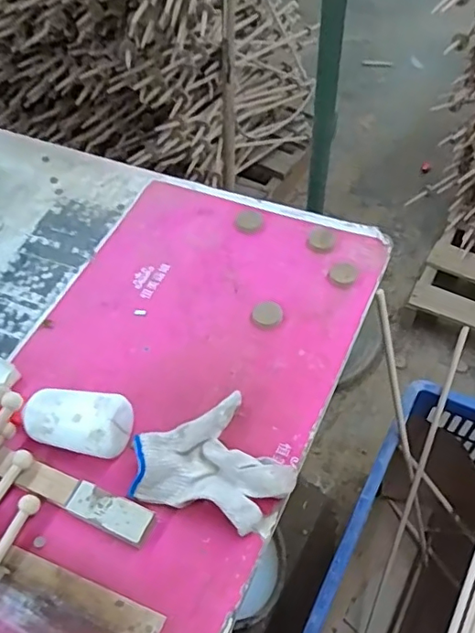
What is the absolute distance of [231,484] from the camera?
1.639ft

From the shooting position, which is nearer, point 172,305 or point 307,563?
point 172,305

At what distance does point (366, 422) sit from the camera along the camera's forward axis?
122.6 cm

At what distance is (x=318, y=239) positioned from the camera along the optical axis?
0.717 m

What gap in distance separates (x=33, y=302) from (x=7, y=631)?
37.5cm

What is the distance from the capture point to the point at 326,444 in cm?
122.2

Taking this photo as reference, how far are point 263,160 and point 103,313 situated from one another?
1069 mm

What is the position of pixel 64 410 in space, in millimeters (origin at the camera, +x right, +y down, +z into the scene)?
(-165, 93, 526)

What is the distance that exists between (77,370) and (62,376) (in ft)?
0.055

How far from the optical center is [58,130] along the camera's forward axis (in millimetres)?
1434

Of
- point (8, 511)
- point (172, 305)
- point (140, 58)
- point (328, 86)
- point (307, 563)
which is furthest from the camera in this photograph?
point (140, 58)

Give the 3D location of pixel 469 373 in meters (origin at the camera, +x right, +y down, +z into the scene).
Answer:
(0.570, 0.146, 1.313)

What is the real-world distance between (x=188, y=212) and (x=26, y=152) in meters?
0.268

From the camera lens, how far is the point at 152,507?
0.512 metres

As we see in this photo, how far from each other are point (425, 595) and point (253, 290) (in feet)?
2.441

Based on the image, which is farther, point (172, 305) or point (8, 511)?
point (172, 305)

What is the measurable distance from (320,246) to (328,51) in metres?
0.361

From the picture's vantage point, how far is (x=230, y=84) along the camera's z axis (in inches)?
54.71

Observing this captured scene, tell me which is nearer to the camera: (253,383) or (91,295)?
(253,383)

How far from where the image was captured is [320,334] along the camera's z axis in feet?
2.052

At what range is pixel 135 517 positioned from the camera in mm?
496

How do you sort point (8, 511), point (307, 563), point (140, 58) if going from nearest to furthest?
point (8, 511)
point (307, 563)
point (140, 58)

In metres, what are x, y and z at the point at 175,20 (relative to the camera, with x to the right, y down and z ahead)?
(-0.111, -0.531, 1.097)
